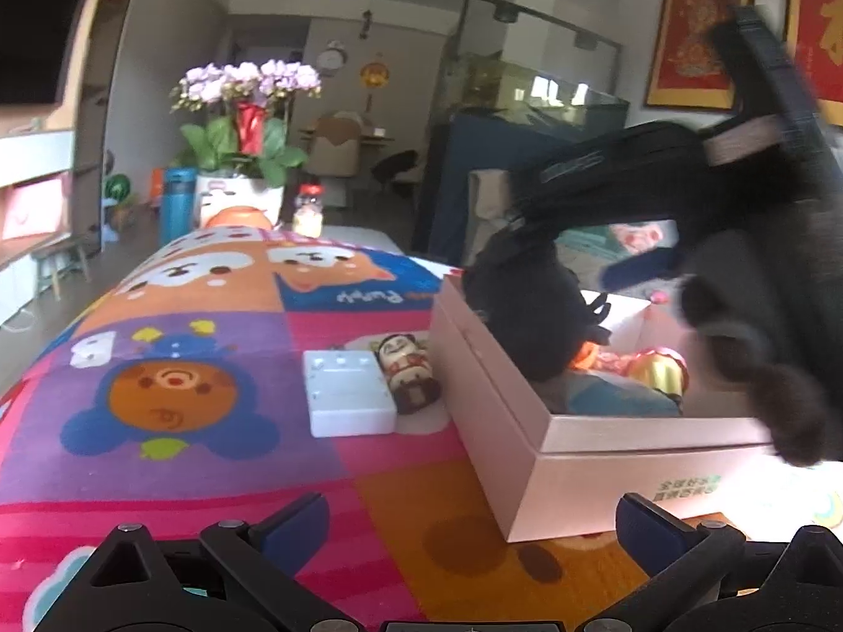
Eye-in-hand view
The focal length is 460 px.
The real width of the white charger block is roughly 4.7 cm.
The distance from the colourful cartoon-print cloth at pixel (163, 412) to the white charger block at pixel (349, 398) is 11.0 cm.
Of the two, the white charger block and the box at pixel (553, 474), the farther is the white charger block.
